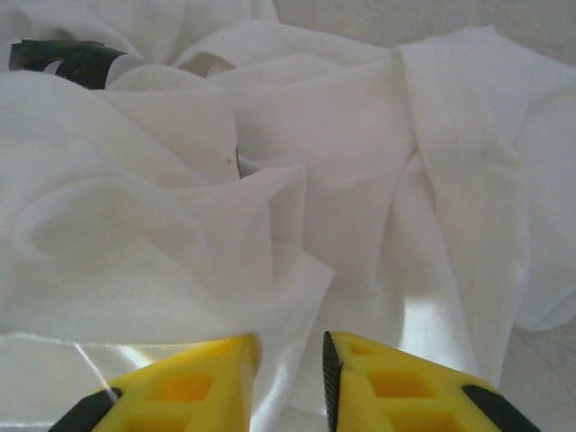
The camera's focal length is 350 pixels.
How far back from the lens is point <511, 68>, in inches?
About 6.2 in from the camera.
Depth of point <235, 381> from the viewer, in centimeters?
Its depth is about 7.0 cm.
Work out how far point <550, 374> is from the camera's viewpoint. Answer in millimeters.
That's 176 mm.
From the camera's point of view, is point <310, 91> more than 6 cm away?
yes
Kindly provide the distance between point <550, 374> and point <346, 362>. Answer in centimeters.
I'd say 16.7 cm.
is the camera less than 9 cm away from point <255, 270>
no
